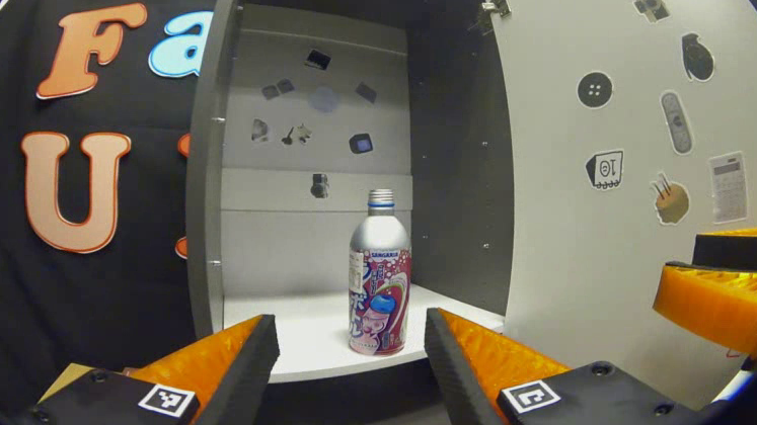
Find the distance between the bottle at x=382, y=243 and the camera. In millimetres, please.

Looks like 290 millimetres.

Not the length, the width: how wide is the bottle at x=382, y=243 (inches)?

That'd be about 2.2 inches.

